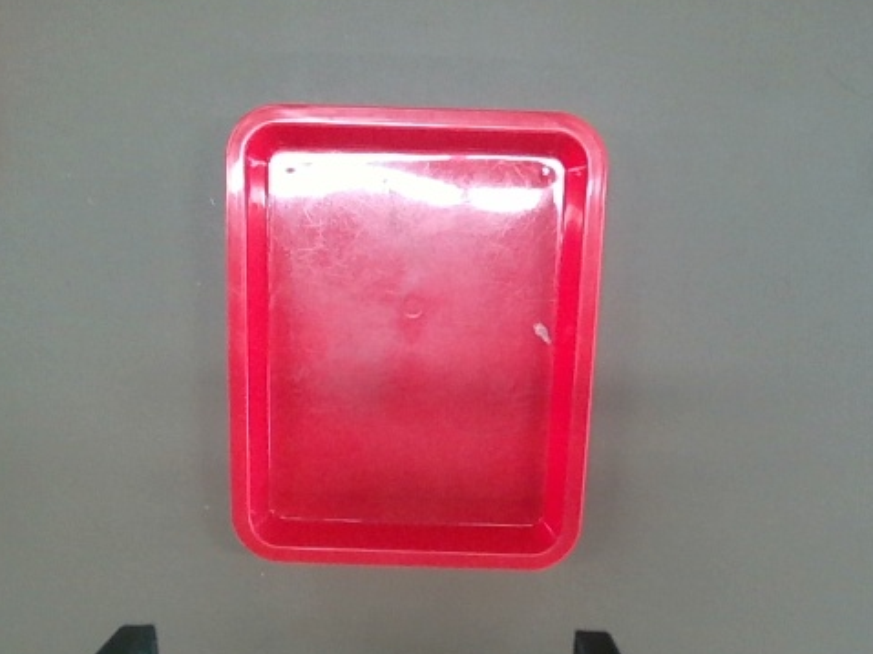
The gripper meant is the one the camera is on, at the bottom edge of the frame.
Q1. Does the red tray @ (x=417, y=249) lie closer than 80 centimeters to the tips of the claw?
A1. Yes.

